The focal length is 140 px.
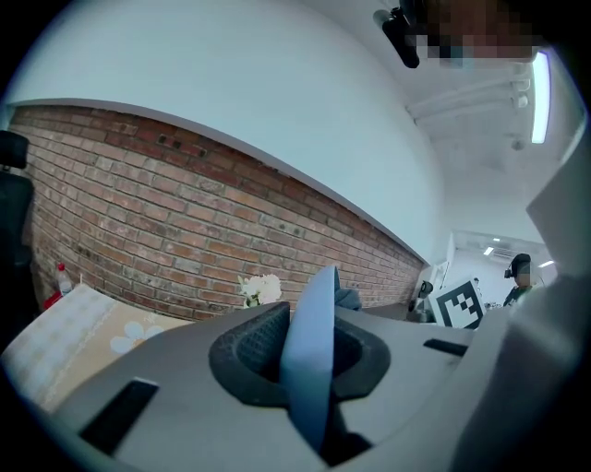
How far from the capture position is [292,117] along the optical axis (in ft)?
1.57

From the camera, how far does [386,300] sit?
4.513ft

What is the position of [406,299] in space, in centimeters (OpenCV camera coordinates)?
(176.4, 103.2, 176.5)

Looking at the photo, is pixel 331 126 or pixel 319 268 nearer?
pixel 331 126

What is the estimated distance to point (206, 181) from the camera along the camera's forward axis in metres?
0.51

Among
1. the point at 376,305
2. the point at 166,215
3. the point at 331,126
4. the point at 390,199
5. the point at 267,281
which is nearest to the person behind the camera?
the point at 267,281

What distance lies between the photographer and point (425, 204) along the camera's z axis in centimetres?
116.5

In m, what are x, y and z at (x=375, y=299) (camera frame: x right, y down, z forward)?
(0.805, 0.657, 1.234)

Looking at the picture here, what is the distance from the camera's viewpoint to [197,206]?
1.673ft

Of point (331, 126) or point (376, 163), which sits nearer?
point (331, 126)

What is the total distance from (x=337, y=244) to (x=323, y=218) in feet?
0.68

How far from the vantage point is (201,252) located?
1.772 feet

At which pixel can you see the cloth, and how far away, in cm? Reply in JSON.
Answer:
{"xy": [348, 298], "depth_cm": 18.4}

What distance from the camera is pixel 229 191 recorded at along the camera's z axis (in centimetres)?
56.3

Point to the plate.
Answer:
[312,309]

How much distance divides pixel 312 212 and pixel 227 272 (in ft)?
1.75

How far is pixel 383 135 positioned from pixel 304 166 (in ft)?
2.28

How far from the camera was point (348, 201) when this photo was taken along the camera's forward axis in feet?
2.26

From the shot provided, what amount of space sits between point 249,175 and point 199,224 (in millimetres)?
311
